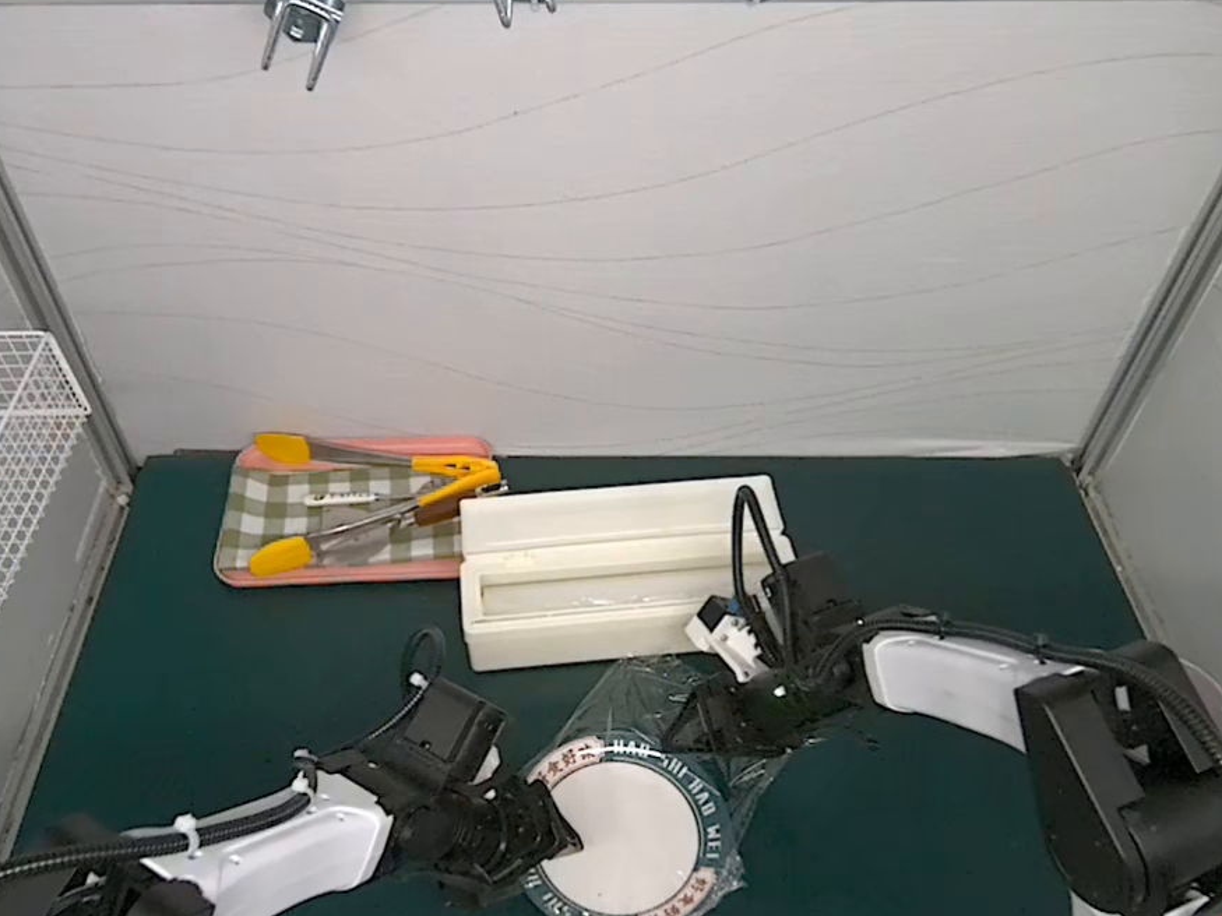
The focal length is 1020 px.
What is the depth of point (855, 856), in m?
0.88
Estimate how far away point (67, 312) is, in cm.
108.4
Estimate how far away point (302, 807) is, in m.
0.58
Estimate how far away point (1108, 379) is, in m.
1.19
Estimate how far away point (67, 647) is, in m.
1.11
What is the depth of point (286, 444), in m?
1.23
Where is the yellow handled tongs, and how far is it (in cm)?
(439, 486), 116.7 cm
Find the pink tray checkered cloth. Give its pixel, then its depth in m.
(347, 514), 1.173 m
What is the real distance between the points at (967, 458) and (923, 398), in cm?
11.6
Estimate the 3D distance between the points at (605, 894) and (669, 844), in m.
0.08
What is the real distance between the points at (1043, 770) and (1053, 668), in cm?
6.6
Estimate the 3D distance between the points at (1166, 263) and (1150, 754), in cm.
71.9
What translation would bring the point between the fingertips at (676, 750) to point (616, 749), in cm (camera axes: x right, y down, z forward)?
-5.6, 0.0, 0.8
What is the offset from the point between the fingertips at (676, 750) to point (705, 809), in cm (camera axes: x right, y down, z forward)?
2.4, 4.8, -3.0
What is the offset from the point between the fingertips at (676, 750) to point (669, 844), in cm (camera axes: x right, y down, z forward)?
-1.1, 7.4, -5.0
